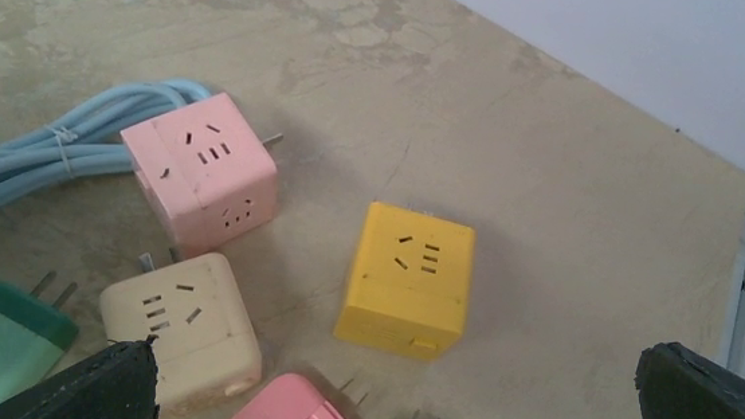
(1) Of the green charger at pixel x=18, y=335 and the white plug at pixel x=187, y=302, which is nearer to your fingertips?
[A] the white plug [B] the green charger
Solution: [A] the white plug
(2) What is the remaining forward travel for the fingers to reach the yellow socket cube at pixel x=408, y=288?
[A] 0.38m [B] 0.14m [C] 0.23m [D] 0.08m
Solution: [B] 0.14m
